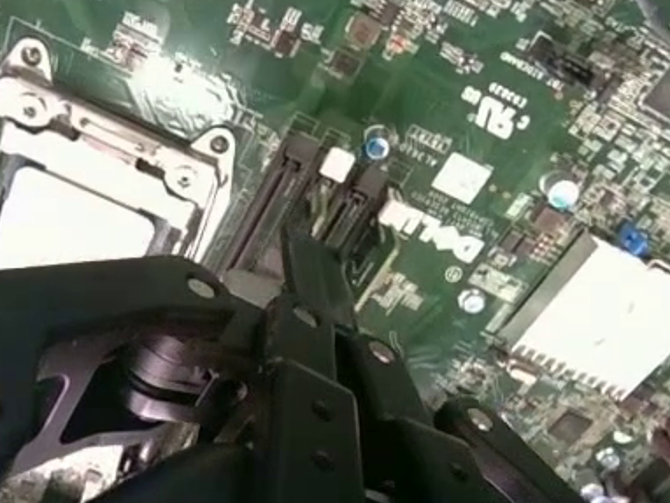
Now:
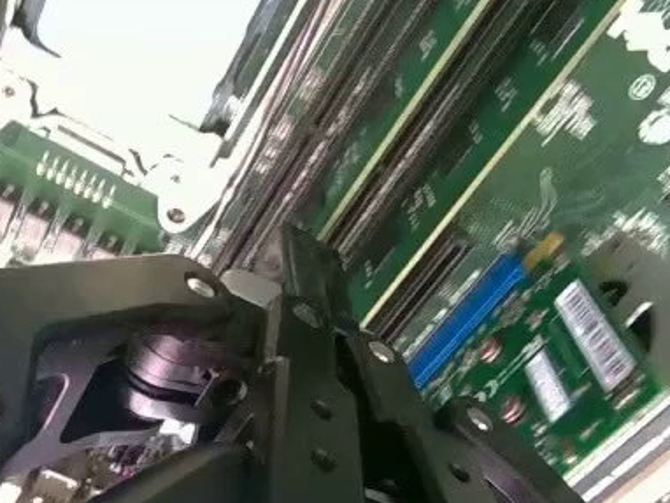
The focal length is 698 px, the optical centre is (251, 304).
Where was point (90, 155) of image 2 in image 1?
hidden
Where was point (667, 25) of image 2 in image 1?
[462, 233]
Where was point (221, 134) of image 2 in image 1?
hidden
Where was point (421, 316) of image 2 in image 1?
hidden
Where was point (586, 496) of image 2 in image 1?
out of view
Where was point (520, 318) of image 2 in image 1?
hidden
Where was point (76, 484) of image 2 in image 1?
out of view
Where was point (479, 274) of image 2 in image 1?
hidden
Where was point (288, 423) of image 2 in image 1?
on the gripper
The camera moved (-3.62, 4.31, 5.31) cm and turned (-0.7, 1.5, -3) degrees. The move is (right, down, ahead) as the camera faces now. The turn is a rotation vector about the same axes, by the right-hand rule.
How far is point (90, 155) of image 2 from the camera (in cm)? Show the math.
In image 1: hidden, so can't triangulate
Depth by eye: about 18.1 cm
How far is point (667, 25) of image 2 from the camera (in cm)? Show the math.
In image 1: (462, 233)
Lens distortion: small
Without the rotation = (462, 233) rotated by (0.7, -1.5, 3) degrees = (446, 236)
Disparity in x = 446 - 667 = -221 px
Pixels from centre = 446 - 251 = 195 px
Depth = (focal length * move right - pixels from centre * move ahead) / disparity = (698 * (-3.62) - 195 * 5.31) / (-221) = (-2526.76 - 1035.45) / (-221) = -3562.21 / (-221) = 16.1 cm
